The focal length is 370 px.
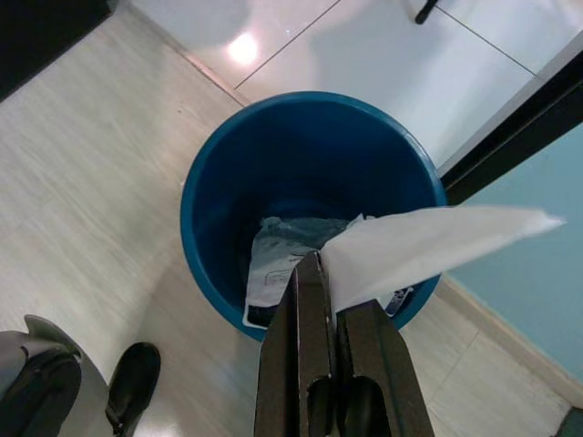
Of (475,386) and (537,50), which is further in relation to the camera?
(537,50)

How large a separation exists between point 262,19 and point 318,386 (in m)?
0.93

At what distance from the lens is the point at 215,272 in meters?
0.43

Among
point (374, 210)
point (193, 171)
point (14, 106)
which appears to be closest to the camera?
point (193, 171)

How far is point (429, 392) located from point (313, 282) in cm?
66.8

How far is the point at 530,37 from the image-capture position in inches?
33.82

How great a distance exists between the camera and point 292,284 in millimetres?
83

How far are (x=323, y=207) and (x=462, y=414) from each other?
42.4cm

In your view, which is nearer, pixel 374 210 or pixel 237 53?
pixel 374 210

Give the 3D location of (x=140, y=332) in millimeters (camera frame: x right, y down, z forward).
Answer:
(-260, 202, 637)

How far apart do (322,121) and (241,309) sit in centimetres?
24.9

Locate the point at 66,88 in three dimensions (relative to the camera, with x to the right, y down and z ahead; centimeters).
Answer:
(-46.4, -26.2, 76.4)

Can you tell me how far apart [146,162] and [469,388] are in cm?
72.1

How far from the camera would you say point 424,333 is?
0.66 metres

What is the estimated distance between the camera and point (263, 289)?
0.45 m

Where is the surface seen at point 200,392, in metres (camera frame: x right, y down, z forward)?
(-0.152, 0.295, 0.618)

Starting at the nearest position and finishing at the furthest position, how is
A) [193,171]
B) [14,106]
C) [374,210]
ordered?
[193,171] → [374,210] → [14,106]

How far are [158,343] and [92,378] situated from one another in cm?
28.3

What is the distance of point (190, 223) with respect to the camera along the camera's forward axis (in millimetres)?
395

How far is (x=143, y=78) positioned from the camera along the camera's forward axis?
2.561 ft

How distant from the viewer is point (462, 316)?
2.206 ft

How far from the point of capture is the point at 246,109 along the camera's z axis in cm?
43.0

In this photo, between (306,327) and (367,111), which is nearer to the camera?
(306,327)
